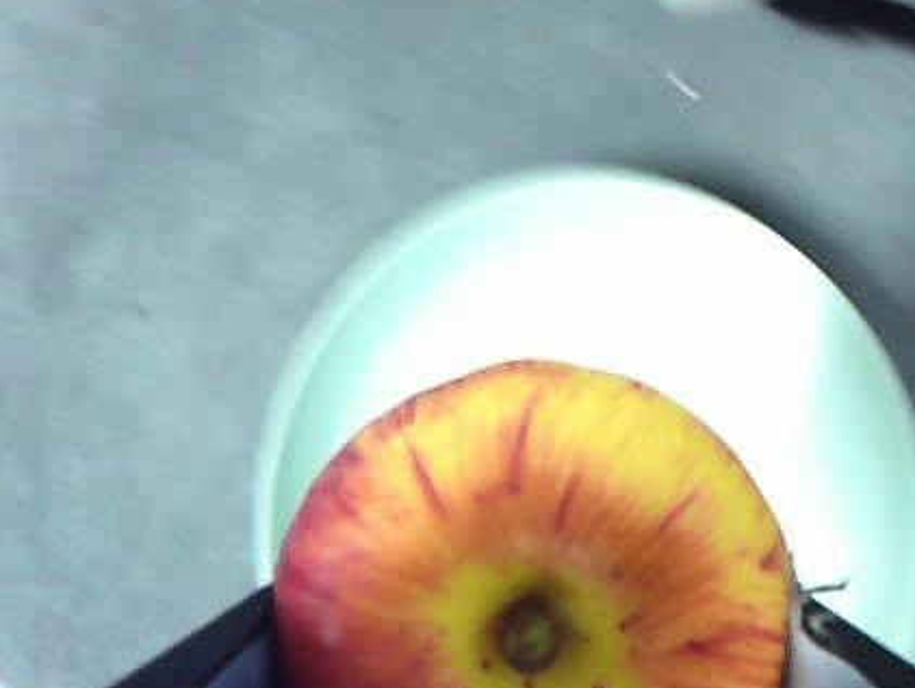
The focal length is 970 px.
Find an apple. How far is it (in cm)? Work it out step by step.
Position in the image: (532, 578)
Edges: (280, 648), (788, 608)
Size in pixels = √((788 − 280)² + (648 − 608)²) = 510 px
Physical size ≈ 6.2 cm
Distance from the camera = focal length × physical size / size in pixels = 970 × 6.2 / 510 = 11.8 cm
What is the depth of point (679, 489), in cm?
11.8
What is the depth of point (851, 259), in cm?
28.2
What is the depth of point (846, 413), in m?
0.264
